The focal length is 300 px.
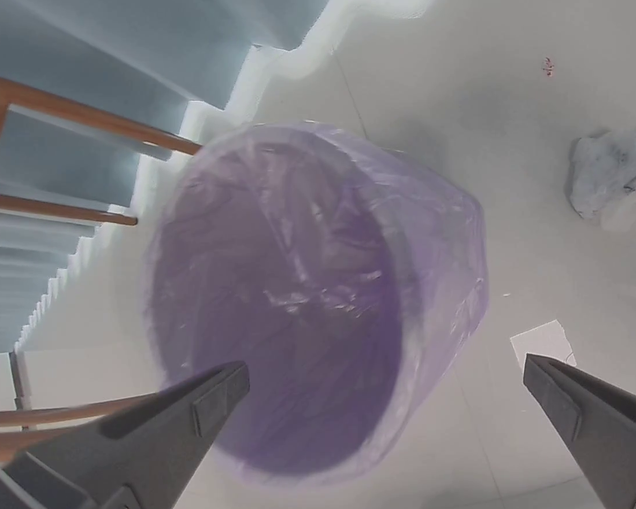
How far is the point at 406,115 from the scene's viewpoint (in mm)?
375

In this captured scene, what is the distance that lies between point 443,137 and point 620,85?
0.258 metres

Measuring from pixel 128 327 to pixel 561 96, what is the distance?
1.016m

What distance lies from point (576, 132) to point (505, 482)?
457mm

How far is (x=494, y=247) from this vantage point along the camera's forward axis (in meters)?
0.310

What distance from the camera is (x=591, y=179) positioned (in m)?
0.221

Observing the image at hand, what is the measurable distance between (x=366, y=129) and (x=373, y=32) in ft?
0.604

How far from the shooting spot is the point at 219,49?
464mm

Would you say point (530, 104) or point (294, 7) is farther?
point (294, 7)

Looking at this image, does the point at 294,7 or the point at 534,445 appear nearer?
the point at 534,445

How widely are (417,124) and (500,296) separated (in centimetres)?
25.2

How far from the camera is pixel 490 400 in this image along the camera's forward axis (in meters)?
0.302

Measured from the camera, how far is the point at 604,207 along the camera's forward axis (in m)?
0.211

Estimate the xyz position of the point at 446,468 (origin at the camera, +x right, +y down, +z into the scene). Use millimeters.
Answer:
(151, 287, 324)

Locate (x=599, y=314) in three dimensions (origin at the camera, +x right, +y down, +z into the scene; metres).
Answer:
(0.307, 0.079, 0.239)

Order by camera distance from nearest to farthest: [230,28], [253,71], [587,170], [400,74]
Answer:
[587,170] < [400,74] < [230,28] < [253,71]

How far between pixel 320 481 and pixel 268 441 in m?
0.049

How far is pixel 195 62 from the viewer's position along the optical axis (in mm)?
450

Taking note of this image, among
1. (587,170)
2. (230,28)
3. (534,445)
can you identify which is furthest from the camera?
(230,28)

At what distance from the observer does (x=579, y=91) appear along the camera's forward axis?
0.812 ft

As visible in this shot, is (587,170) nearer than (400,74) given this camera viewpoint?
Yes

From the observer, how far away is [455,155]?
0.338 m

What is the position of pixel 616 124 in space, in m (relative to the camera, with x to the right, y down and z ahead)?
(0.354, -0.154, 0.223)
